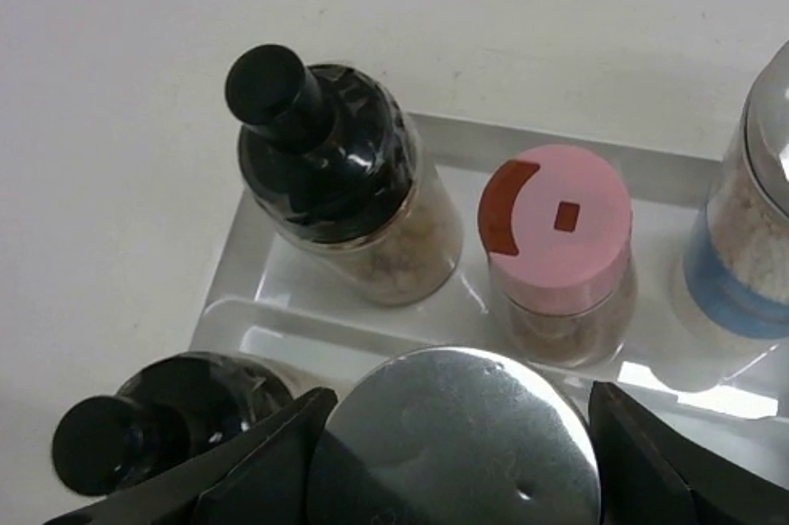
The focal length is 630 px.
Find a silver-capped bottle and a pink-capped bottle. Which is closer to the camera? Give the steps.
Silver-capped bottle: pixel (450, 488), depth: about 11.3 cm
Pink-capped bottle: pixel (555, 227), depth: about 18.9 cm
Depths: 11.3 < 18.9
Closer: silver-capped bottle
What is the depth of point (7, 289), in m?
0.344
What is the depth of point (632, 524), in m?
0.110
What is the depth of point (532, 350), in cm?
26.4
